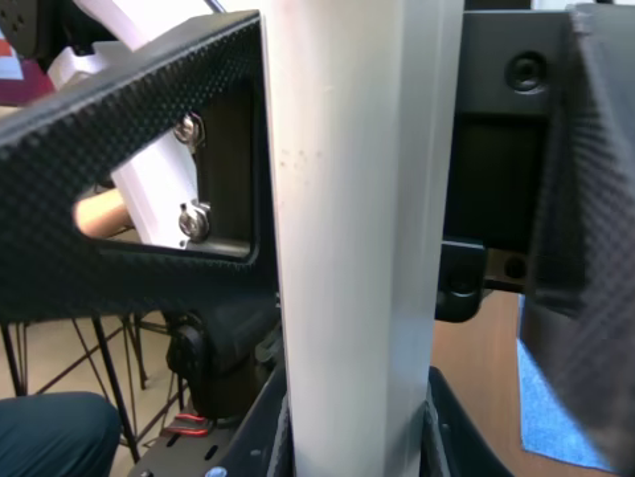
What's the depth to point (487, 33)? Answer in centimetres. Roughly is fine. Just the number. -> 9
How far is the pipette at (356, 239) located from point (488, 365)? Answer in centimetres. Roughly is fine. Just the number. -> 50
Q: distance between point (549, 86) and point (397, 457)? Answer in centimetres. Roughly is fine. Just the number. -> 8
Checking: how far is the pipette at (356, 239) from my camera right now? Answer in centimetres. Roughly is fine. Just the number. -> 6
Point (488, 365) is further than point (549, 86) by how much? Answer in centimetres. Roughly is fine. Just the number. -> 40
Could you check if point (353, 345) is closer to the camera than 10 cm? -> Yep.
